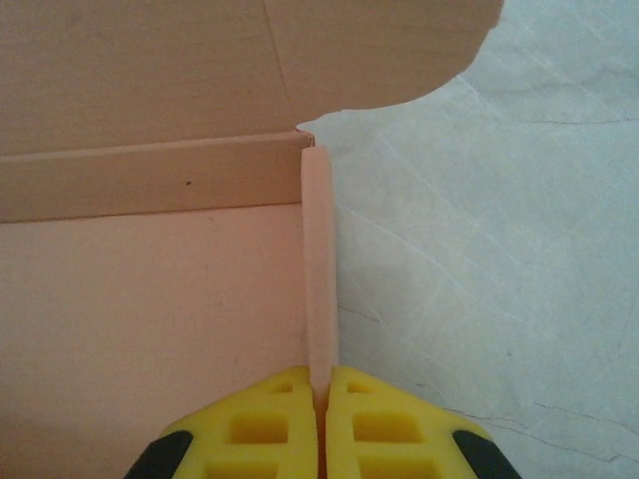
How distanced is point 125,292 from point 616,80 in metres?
0.18

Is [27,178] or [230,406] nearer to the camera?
[230,406]

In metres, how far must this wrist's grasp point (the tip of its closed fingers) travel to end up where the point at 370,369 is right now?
0.04

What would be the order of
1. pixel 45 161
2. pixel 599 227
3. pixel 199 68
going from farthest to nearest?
pixel 599 227, pixel 45 161, pixel 199 68

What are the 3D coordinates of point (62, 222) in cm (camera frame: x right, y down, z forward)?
(-8.8, -0.7, 13.5)

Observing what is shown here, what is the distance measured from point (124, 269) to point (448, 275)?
0.349ft

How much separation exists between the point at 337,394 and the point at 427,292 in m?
0.06

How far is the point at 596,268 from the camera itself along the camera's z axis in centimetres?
12.1

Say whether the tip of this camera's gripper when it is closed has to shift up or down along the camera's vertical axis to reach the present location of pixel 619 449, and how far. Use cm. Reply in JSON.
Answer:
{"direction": "down", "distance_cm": 2.6}

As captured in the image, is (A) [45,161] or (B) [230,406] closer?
(B) [230,406]

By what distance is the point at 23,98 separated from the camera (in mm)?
79

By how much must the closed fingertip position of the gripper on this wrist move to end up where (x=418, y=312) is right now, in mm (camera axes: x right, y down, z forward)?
(32, -12, 32)

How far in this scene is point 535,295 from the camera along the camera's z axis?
0.12 metres

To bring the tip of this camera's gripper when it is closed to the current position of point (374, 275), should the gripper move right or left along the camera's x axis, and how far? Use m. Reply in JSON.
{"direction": "right", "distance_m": 0.018}

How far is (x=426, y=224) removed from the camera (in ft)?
0.42

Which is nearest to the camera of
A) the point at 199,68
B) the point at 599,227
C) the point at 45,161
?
the point at 199,68

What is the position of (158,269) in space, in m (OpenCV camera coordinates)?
(-0.051, 0.010, 0.129)

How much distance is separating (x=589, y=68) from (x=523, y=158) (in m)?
0.04

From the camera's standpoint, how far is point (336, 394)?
76 millimetres

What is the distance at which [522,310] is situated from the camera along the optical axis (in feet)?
0.40

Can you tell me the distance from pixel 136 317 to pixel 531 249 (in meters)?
0.13

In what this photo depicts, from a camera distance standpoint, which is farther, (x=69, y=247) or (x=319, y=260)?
(x=69, y=247)

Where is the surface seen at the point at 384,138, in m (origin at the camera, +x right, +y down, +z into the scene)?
(0.024, -0.035, 0.135)

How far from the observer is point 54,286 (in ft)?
0.43

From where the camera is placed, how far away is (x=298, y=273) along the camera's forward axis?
0.12 meters

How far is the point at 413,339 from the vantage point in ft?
0.41

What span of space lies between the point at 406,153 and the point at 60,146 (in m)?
0.10
